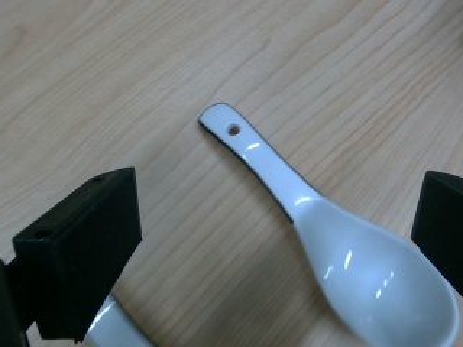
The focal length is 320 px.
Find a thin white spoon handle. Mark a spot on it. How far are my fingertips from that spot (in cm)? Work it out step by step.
Where the fingertips would meet: at (274, 194), depth ≈ 11.4 cm
Thin white spoon handle: at (223, 120), depth ≈ 14.7 cm
Ahead = object depth − fingertip depth = 14.7 − 11.4 = 3.3 cm
Right of the fingertips ≈ -2.1 cm
Down from the fingertips ≈ -3.2 cm
Distance = √(ahead² + right² + down²) = √(3.3² + (-2.1)² + (-3.2)²) = 5.1 cm
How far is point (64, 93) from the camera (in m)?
0.155
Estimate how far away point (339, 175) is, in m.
0.152
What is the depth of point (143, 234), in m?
0.137
